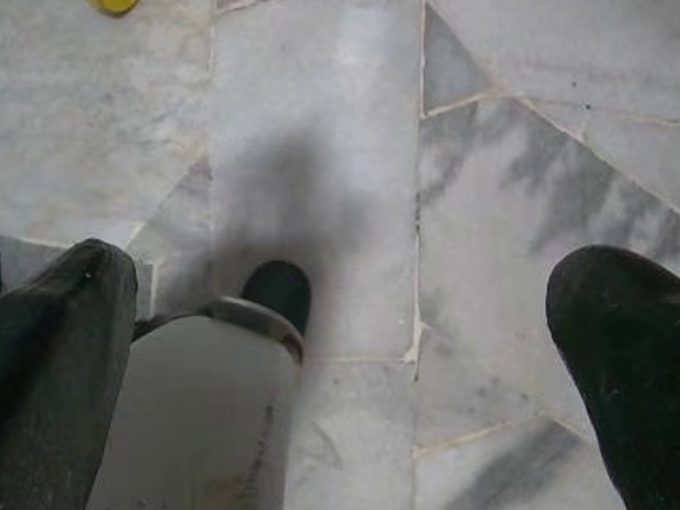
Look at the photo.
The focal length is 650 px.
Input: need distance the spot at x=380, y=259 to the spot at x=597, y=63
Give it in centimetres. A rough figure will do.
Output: About 28 centimetres.
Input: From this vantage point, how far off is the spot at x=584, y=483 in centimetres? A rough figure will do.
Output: About 66 centimetres.
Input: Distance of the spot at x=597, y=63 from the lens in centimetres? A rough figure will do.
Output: About 64 centimetres.
